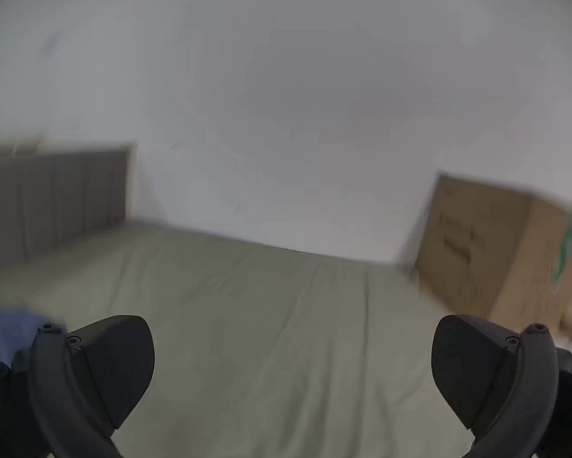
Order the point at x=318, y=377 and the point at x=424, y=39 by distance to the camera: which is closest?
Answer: The closer one is the point at x=318, y=377.
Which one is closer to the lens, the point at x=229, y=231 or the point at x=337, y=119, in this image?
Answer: That would be the point at x=337, y=119.
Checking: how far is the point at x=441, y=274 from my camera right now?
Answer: 91.1 cm, roughly.
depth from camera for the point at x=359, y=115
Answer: About 98.8 cm from the camera.
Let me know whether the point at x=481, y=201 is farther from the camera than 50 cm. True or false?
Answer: True
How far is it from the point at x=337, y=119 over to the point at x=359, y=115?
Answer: About 10.2 cm.
